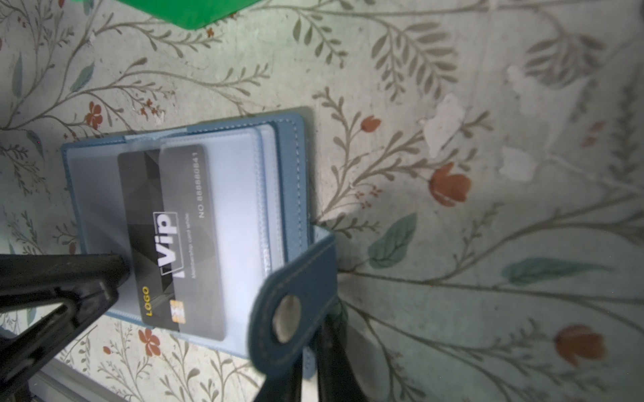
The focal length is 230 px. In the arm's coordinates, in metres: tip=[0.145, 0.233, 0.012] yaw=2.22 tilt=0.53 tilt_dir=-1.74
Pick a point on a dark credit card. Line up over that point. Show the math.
Dark credit card: at (164, 176)
Spot straight below the gripper: (311, 319)
Error right in the image ≈ -0.068 m
Error up in the image ≈ 0.058 m
Image right, in the arm's axes = (cos(yaw), sin(yaw)) = (cos(2.22), sin(2.22)) = (-0.605, 0.797)
Image up, in the arm's axes = (-sin(yaw), cos(yaw)) = (-0.797, -0.605)
Move = error right * image right + error up * image up = -0.068 * (-0.605, 0.797) + 0.058 * (-0.797, -0.605) = (-0.005, -0.089) m
Goal = tip + move = (0.145, 0.233) + (-0.005, -0.089) = (0.140, 0.144) m
Distance to move = sqrt((-0.005)^2 + (-0.089)^2) = 0.089 m
Already lined up (within 0.02 m)? 0.089 >= 0.02, so no
